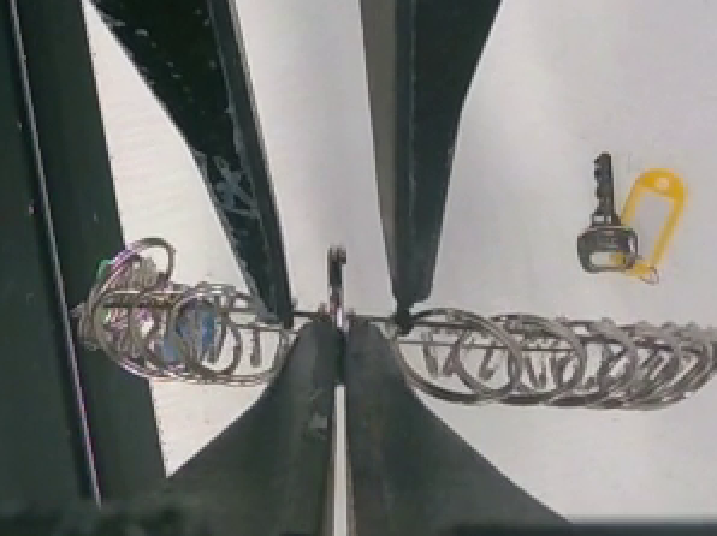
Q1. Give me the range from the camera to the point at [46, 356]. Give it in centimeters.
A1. Somewhere near 41.7 cm.

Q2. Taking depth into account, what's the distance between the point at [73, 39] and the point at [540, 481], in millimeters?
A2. My estimate is 291 mm.

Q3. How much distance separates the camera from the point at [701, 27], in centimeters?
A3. It's roughly 41.6 cm from the lens.

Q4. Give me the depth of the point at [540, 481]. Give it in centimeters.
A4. 39.9 cm.

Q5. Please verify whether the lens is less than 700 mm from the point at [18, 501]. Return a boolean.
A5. true

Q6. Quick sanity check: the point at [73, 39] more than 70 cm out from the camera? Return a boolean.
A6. false

